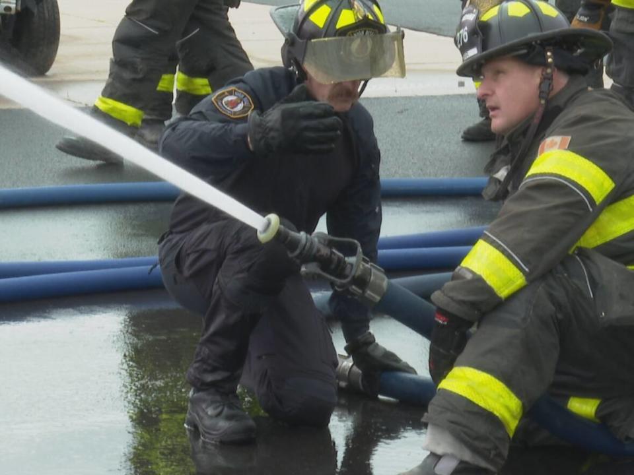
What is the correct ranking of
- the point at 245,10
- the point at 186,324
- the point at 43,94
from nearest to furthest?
the point at 43,94 < the point at 186,324 < the point at 245,10

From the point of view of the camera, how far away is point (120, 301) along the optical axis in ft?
27.3

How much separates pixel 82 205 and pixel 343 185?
395 centimetres

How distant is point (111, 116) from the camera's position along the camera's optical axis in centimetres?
1173

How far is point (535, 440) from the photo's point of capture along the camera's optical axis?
20.0 feet

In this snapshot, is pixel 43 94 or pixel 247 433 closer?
pixel 43 94

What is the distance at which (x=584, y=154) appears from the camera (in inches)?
211

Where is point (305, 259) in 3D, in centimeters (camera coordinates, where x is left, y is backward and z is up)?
(3, -532, -5)

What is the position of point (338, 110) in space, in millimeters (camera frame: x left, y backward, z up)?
(-59, -6420, 351)

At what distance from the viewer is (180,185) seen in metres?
5.07

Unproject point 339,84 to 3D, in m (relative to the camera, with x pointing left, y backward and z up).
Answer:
(-0.06, -6.29, 0.41)

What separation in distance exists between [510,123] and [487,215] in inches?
188

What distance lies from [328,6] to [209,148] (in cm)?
53

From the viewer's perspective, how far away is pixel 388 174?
12208mm

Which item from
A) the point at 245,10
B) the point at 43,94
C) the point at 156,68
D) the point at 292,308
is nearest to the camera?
the point at 43,94

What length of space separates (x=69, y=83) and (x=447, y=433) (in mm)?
11534

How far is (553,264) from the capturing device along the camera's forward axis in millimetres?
5335

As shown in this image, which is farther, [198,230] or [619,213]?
[198,230]

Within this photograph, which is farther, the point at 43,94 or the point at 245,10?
the point at 245,10

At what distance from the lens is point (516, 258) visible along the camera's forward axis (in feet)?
17.3

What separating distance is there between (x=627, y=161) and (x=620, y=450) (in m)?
0.82

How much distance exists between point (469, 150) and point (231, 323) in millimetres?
7299

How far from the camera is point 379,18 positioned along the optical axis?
643cm
